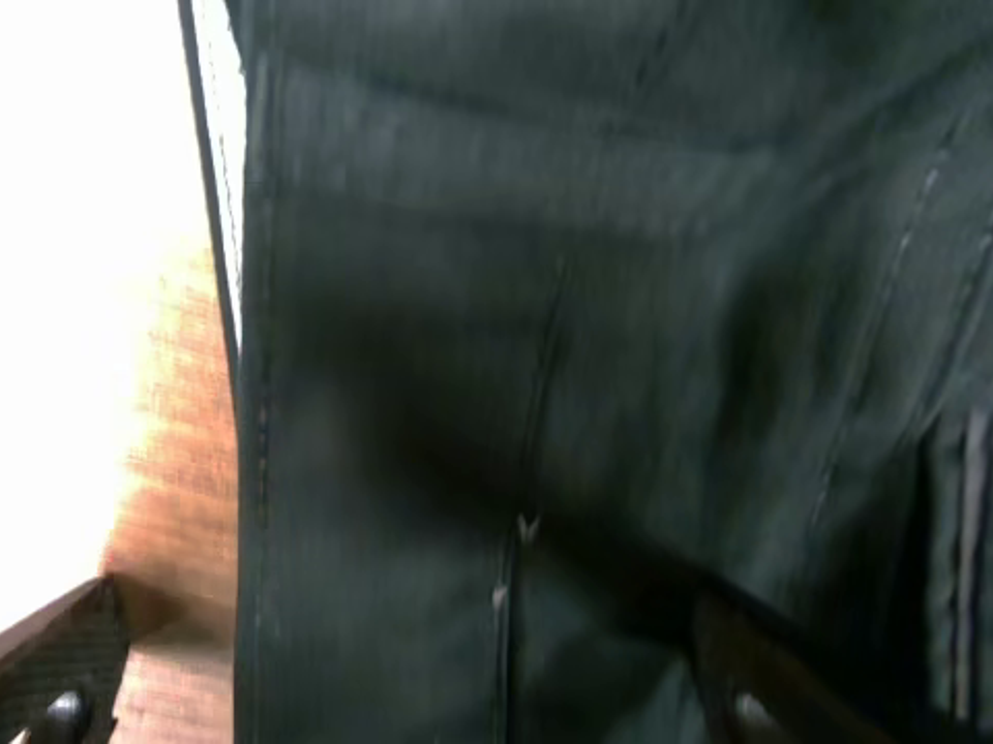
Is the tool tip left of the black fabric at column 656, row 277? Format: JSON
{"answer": true}

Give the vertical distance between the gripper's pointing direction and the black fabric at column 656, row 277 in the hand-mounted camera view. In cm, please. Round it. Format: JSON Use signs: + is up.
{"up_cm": 5}

